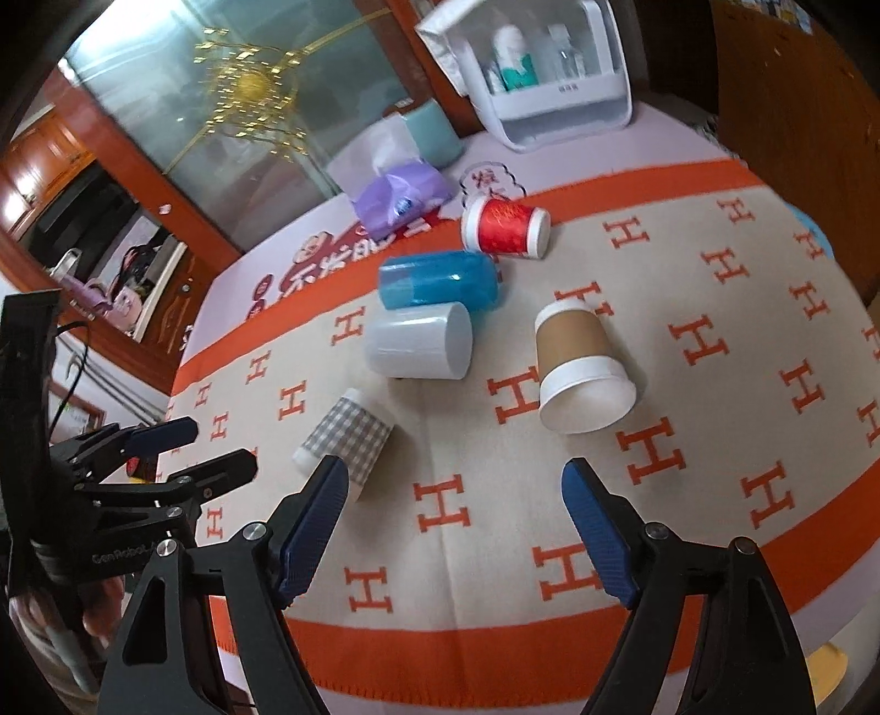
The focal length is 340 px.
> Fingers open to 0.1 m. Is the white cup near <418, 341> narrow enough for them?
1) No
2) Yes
2
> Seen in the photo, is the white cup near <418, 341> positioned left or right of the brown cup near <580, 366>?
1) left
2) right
1
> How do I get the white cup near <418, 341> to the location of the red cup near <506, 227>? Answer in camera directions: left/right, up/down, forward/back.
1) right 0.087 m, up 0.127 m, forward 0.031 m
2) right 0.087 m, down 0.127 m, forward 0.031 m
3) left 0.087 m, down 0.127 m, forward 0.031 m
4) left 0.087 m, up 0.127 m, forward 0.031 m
1
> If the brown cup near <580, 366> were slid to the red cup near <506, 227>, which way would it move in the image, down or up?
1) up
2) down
1
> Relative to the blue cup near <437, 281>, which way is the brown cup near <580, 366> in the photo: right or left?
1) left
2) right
2
